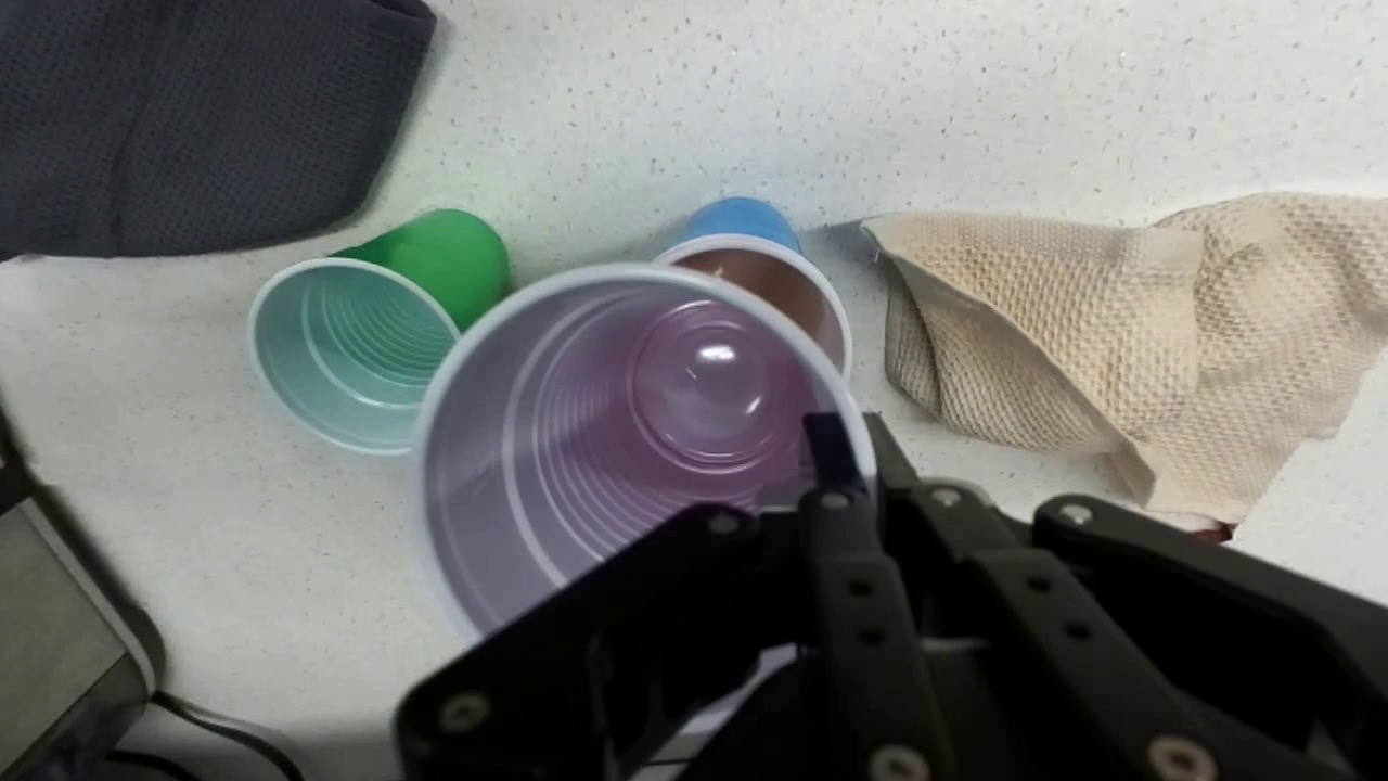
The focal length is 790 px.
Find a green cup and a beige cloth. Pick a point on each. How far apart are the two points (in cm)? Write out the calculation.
Green cup: pixel (363, 312), depth ≈ 38.7 cm
Beige cloth: pixel (1164, 345), depth ≈ 36.2 cm
Offset across the image ≈ 37.5 cm
Depth offset = 38.7 − 36.2 = 2.5 cm
Distance = √(offset across the image² + depth offset²) = √(37.5² + 2.5²) = 37.6 cm
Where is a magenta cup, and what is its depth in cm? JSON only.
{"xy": [629, 386], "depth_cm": 24.9}
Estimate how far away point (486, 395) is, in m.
0.18
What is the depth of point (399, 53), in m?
0.35
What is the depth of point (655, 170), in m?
0.40
